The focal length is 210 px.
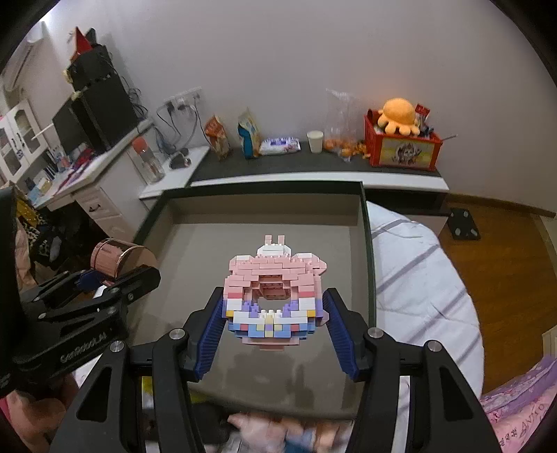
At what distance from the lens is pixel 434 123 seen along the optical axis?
74.7 cm

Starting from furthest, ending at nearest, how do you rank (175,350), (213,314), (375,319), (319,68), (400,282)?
1. (319,68)
2. (400,282)
3. (375,319)
4. (213,314)
5. (175,350)

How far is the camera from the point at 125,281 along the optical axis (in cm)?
12.5

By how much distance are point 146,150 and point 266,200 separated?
3.017 ft

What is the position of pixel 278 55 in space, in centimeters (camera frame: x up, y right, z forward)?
(78.9, 1.6, 67.6)

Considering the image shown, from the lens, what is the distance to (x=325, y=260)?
0.781 feet

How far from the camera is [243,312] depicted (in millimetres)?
98

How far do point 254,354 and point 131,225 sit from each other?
1032mm

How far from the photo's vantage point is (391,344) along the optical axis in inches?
2.57

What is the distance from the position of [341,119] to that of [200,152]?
0.753 m

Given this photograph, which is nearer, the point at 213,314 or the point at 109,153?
the point at 213,314

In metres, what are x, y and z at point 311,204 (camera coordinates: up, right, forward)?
(0.043, 0.046, 0.262)

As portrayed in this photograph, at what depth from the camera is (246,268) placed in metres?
0.110

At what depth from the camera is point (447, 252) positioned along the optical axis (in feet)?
2.992

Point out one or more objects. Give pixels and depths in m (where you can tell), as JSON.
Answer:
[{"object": "quilted bed", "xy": [421, 278], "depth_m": 0.197}, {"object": "wooden floor", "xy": [501, 278]}]

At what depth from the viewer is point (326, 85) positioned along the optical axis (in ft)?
2.482

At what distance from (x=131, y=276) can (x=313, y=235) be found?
0.204 meters

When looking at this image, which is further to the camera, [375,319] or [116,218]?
[116,218]
